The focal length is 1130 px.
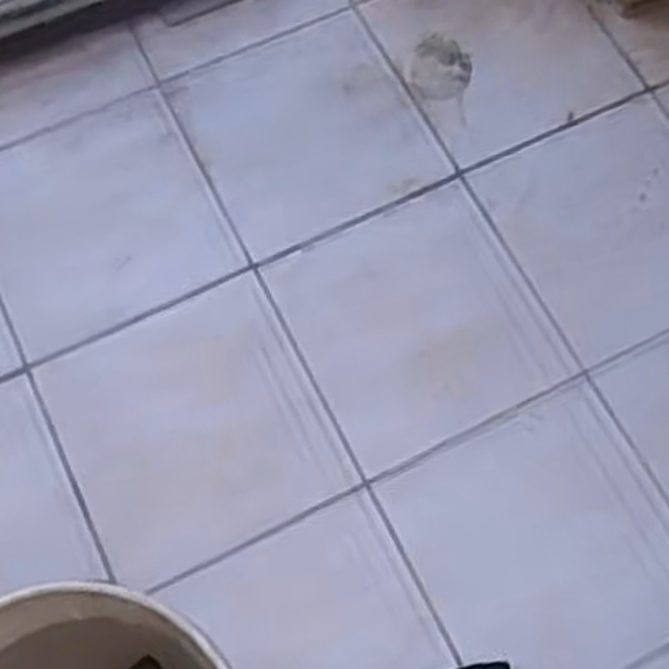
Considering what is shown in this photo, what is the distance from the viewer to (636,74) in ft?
5.155

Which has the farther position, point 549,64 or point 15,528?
point 549,64

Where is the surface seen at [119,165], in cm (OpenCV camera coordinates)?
(-29.2, -22.9, 151.2)

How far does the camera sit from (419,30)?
5.198 feet

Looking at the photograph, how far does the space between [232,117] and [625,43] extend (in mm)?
574

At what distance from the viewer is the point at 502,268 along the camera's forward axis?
4.819 ft

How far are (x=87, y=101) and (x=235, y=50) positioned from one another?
222 mm

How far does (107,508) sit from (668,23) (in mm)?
1020

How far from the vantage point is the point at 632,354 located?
142.8 centimetres

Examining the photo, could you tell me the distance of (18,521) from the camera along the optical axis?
133.7 centimetres

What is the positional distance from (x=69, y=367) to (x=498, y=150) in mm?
628

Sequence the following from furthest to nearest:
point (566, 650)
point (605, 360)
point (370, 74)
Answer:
point (370, 74) → point (605, 360) → point (566, 650)

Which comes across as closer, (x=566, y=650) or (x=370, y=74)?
(x=566, y=650)

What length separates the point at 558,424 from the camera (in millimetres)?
1384

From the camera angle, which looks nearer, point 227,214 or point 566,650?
point 566,650

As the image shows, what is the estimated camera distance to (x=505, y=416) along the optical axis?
4.545 ft

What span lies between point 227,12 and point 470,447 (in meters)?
0.719

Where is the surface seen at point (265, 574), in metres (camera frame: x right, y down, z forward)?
(-0.079, 0.269, 1.320)

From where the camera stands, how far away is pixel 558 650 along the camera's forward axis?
129.2 centimetres

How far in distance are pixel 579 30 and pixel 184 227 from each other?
624 mm

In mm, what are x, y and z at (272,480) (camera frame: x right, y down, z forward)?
(-73, 168, 1348)

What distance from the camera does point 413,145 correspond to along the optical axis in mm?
1520

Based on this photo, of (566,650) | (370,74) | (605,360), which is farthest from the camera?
(370,74)
